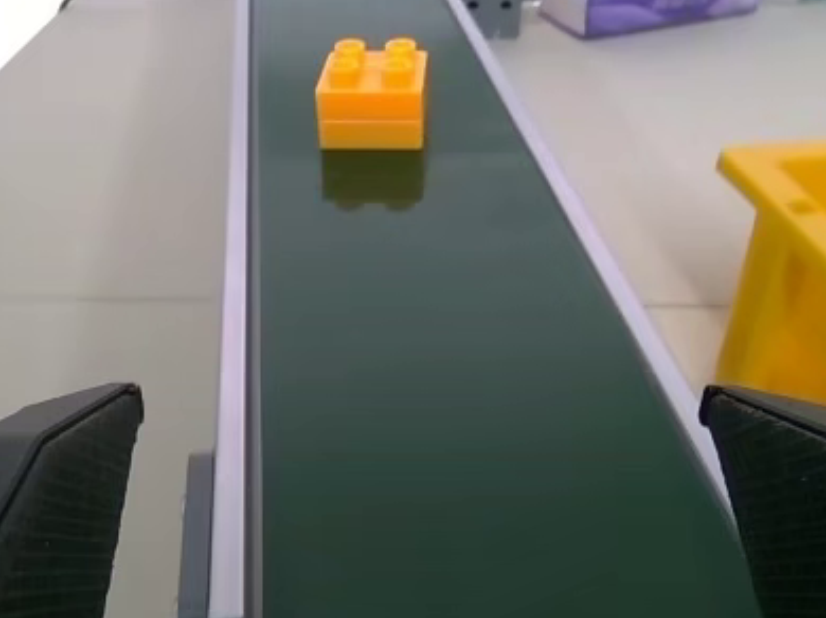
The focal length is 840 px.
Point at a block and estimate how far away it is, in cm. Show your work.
Location: (373, 89)
Edges: (316, 94), (424, 94)
Size in pixels = 424 - 316 = 108 px
True size: about 3.0 cm
Distance = focal length * true size / size in pixels = 840 * 3.0 / 108 = 23.3 cm
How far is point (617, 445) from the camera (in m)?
0.15
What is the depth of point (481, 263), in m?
0.20
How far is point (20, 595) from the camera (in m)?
0.07
